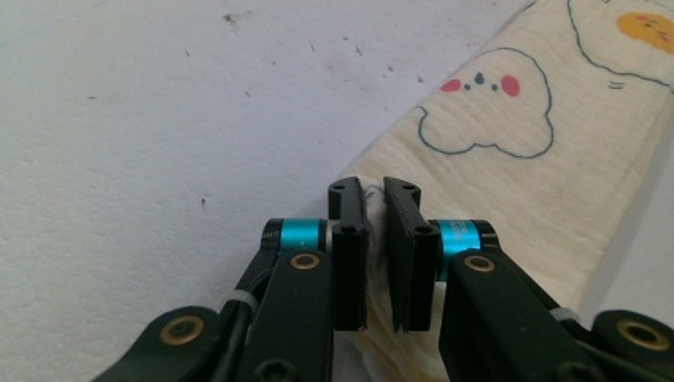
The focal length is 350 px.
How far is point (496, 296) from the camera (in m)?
0.060
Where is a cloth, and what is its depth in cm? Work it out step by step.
Pixel: (523, 147)
Edge pixels: (434, 91), (593, 269)
Apparent size = sqrt((593 - 434)**2 + (269 - 91)**2) = 239 px
Real size ~ 8.2 cm
Distance = focal length * real size / apparent size = 350 * 8.2 / 239 = 12.0 cm
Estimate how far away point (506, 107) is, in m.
0.137
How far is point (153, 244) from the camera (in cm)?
10.5
